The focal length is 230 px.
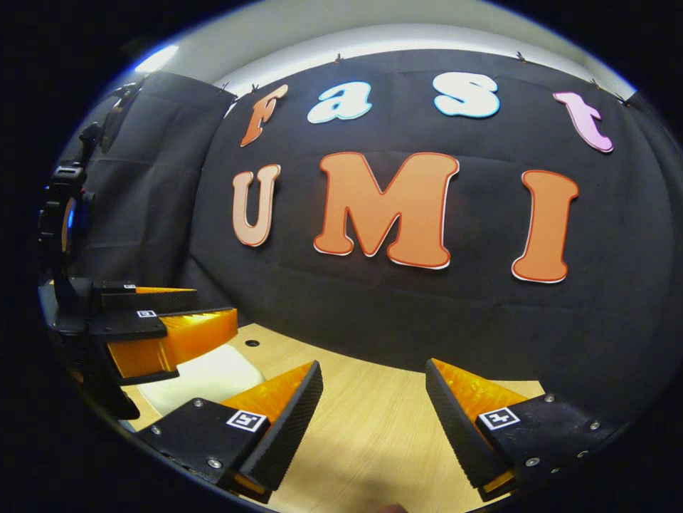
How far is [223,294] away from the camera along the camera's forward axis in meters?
0.90

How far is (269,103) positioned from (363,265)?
842 mm

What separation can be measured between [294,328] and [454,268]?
557 millimetres

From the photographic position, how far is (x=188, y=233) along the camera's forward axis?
92.1 centimetres

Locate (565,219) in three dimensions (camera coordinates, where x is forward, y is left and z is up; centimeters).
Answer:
(31.8, -49.0, 10.2)

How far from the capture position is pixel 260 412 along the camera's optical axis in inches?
3.08

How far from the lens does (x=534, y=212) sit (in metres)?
0.36

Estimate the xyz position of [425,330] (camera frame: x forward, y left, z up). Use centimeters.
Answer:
(52.1, -20.8, -21.3)

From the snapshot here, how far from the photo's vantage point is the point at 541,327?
36.9 centimetres

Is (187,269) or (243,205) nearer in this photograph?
(243,205)

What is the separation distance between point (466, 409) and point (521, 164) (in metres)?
0.55

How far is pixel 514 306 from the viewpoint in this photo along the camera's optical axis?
1.325 feet

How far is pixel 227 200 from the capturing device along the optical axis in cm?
80.6

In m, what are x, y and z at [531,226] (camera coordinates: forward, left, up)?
(0.366, -0.404, 0.080)

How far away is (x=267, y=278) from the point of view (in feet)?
2.45

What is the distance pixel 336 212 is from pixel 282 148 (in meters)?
0.35

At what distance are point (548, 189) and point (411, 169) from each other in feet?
1.09

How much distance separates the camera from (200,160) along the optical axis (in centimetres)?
89.7

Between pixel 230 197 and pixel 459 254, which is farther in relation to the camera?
pixel 230 197

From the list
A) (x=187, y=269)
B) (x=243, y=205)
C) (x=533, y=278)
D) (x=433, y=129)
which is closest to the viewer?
(x=533, y=278)

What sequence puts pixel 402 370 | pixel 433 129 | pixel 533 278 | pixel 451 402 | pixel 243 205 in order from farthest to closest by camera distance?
1. pixel 243 205
2. pixel 402 370
3. pixel 433 129
4. pixel 533 278
5. pixel 451 402

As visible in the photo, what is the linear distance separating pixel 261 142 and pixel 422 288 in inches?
30.82

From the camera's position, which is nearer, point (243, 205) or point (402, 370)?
point (402, 370)
